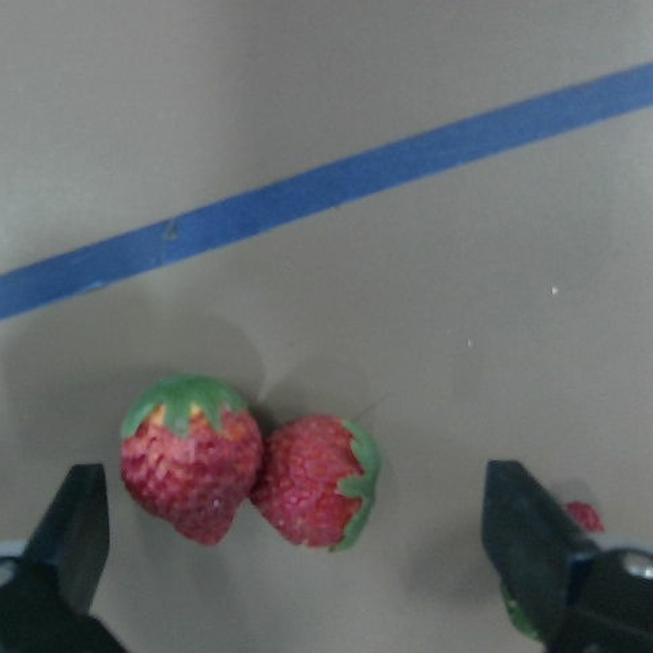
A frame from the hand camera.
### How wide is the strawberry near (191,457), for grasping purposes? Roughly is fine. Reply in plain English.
The strawberry near (191,457) measures 3 centimeters across.

